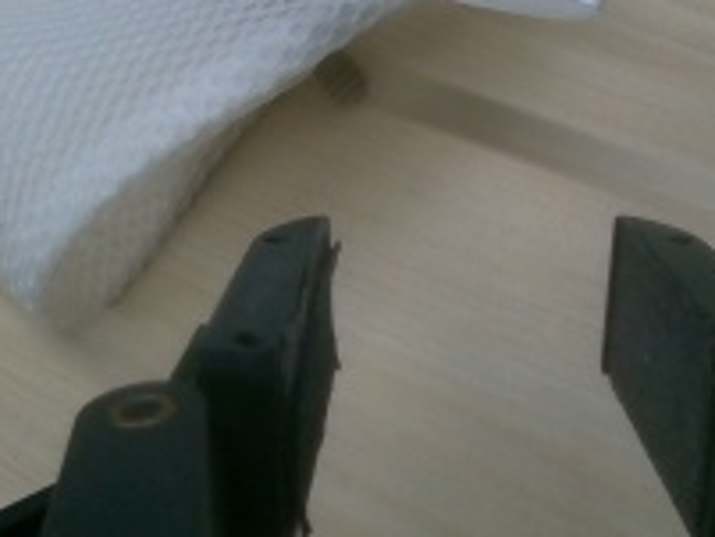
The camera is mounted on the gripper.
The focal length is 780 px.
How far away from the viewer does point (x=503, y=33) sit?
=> 18.6 centimetres.
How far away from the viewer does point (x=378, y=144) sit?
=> 18.5 centimetres.
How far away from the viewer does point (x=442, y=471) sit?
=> 16.3 centimetres.
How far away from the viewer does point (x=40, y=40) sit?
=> 18.8 centimetres.
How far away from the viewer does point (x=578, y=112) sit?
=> 17.7 centimetres.
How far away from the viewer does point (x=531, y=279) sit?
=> 16.9 centimetres.
